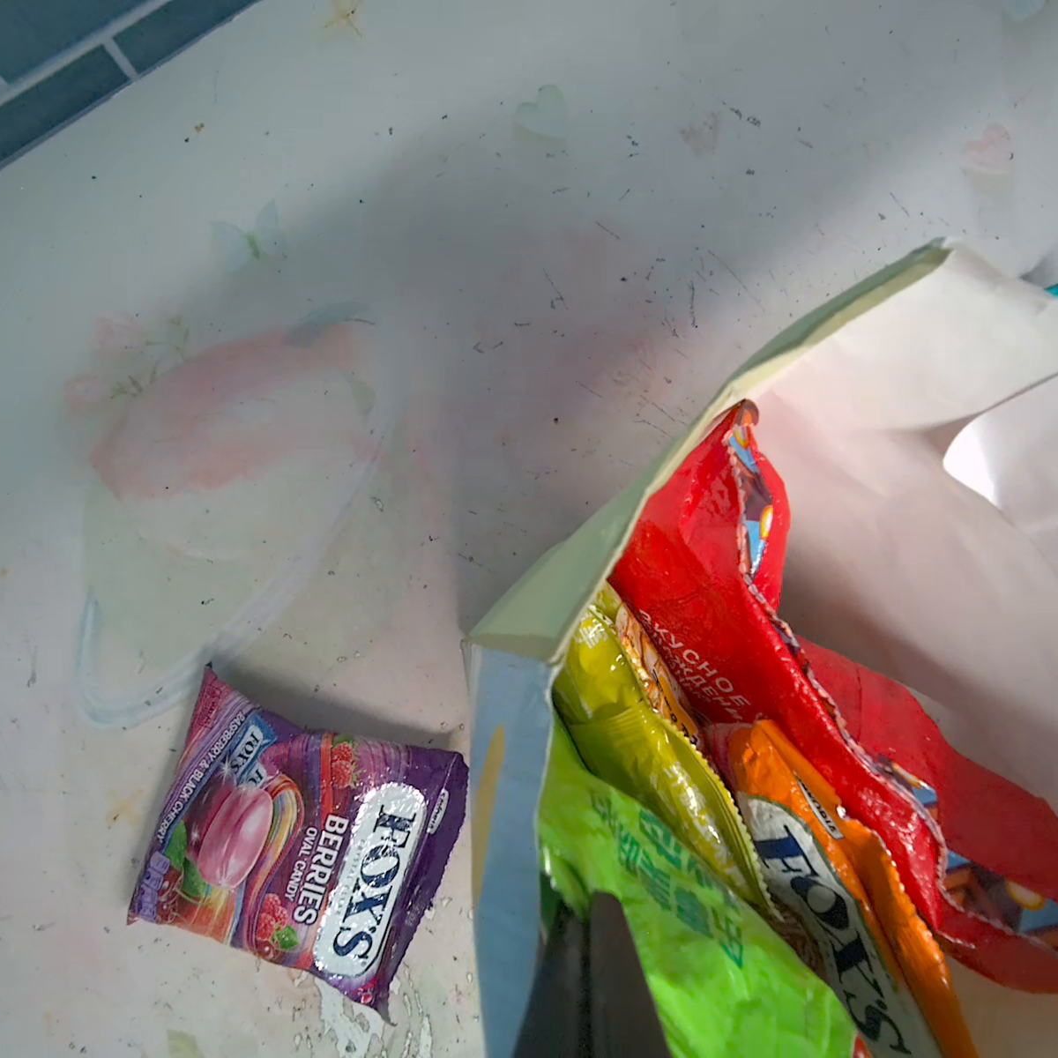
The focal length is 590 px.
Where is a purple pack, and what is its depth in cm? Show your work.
Position in the image: (309, 824)
Endpoints: (167, 797), (435, 890)
Size in the image = sqrt((435 - 167)^2 + (890 - 797)^2) = 284 px
Real size: about 15.3 cm
Distance = focal length * real size / size in the image = 590 * 15.3 / 284 = 31.8 cm
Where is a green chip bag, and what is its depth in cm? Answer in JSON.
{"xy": [739, 997], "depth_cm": 11.1}
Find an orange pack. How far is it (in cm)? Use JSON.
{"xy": [832, 879], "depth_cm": 15.7}
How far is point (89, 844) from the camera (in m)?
0.341
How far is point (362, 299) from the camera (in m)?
0.367
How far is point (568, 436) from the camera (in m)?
0.371
